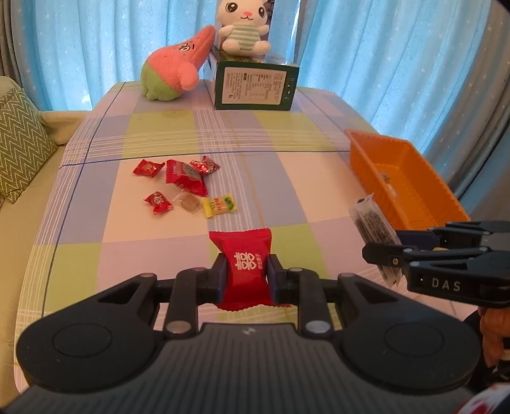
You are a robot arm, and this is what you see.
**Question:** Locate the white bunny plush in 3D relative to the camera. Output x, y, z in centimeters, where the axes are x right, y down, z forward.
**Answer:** (-1.1, -41.6, 42.8)

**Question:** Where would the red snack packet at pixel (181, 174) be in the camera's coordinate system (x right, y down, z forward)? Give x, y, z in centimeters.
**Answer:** (-9.3, -3.8, 32.5)

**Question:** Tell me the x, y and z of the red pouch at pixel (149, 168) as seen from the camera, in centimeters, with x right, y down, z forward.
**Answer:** (-15.6, -5.2, 35.4)

